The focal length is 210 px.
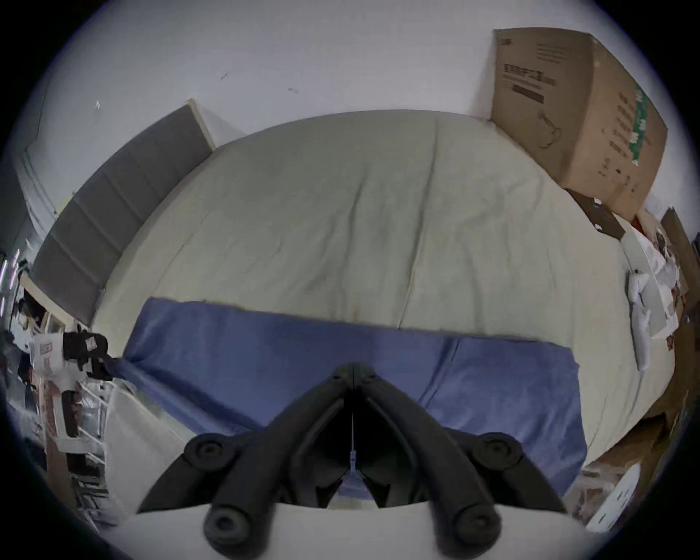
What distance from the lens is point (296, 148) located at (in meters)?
0.534

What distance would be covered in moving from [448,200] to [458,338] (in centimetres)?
23.2

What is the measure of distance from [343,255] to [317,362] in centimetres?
13.9

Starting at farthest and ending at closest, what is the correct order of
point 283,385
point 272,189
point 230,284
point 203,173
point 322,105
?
point 322,105
point 203,173
point 272,189
point 230,284
point 283,385

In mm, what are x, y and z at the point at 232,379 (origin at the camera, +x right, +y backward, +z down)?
(-133, -193, 112)

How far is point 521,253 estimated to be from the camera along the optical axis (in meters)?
0.232

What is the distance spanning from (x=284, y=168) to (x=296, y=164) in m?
0.031

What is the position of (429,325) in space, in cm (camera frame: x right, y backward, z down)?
(8.4, -20.4, 4.8)

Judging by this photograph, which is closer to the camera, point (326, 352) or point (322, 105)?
point (326, 352)

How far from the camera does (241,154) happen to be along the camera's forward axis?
634mm

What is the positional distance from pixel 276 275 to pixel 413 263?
0.589ft

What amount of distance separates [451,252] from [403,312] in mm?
108

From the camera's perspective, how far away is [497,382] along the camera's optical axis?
15.7 centimetres

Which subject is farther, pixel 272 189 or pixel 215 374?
pixel 272 189

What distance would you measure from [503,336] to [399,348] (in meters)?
0.121

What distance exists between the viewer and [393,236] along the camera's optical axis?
10.84 inches

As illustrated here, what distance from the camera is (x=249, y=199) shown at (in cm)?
39.9

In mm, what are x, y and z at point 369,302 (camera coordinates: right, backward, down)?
(22, -229, 24)

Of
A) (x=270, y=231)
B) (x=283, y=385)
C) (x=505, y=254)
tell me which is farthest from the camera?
(x=270, y=231)

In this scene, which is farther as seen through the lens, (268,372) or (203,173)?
(203,173)

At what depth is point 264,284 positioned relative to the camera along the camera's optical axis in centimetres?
26.5

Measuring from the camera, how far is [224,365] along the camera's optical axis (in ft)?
0.666

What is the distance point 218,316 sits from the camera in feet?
0.802
